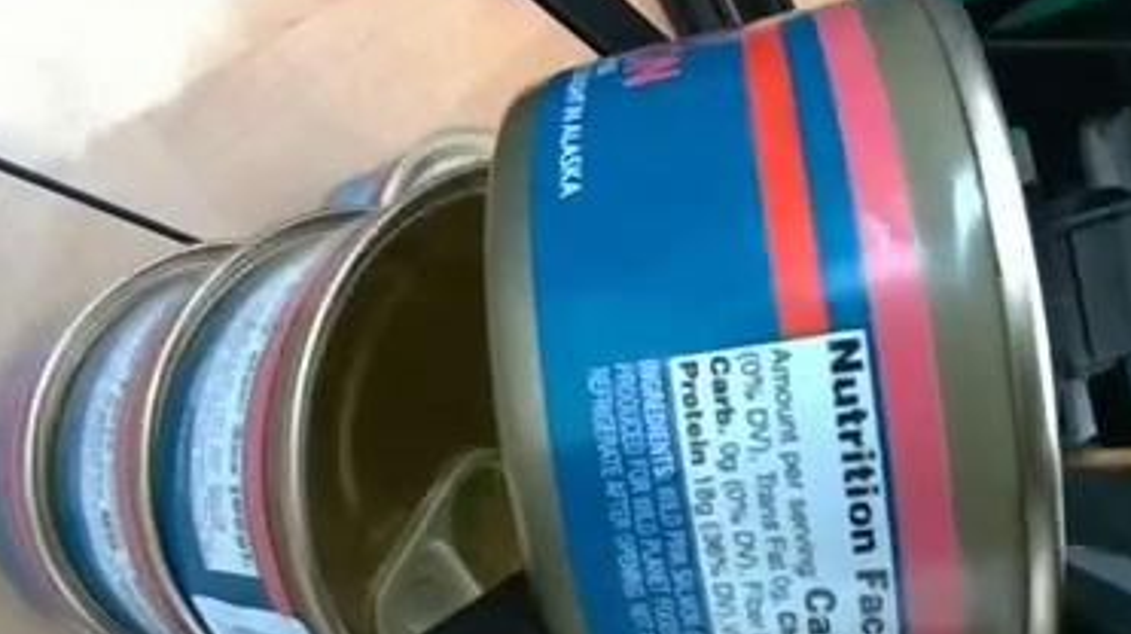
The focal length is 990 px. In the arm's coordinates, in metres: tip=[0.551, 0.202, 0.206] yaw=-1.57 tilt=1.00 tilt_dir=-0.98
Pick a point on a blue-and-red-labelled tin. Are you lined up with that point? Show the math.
Blue-and-red-labelled tin: at (775, 391)
Spot straight below the gripper: (42, 578)
Offset right in the picture ≈ -0.026 m (as if seen from straight overhead; perspective puts the point's pixel right of the landing spot)
Offset up in the picture ≈ 0.017 m
Picture right, in the arm's axes = (cos(yaw), sin(yaw)) = (cos(-1.57), sin(-1.57)) = (0.001, -1.000)
Picture up, in the arm's axes = (-sin(yaw), cos(yaw)) = (1.000, 0.001)
Move = offset right · picture right + offset up · picture up = -0.026 · (0.001, -1.000) + 0.017 · (1.000, 0.001) = (0.017, 0.026) m
Goal = tip + move = (0.551, 0.202) + (0.017, 0.026) = (0.568, 0.228) m
Length of the move = √(0.017² + 0.026²) = 0.031 m
Lined up (within 0.02 m)? 0.031 ≥ 0.02, so no
